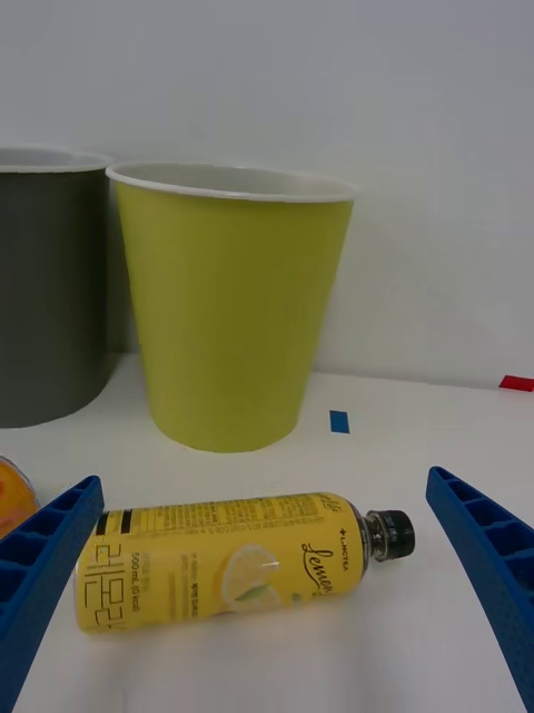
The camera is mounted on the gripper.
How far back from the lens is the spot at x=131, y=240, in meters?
0.330 meters
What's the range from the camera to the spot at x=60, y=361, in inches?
15.8 inches
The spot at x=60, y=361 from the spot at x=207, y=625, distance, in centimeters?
26.2 centimeters
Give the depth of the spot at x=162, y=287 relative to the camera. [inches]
13.0 inches
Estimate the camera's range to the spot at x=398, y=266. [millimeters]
492 millimeters
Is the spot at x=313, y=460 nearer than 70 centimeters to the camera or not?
Yes
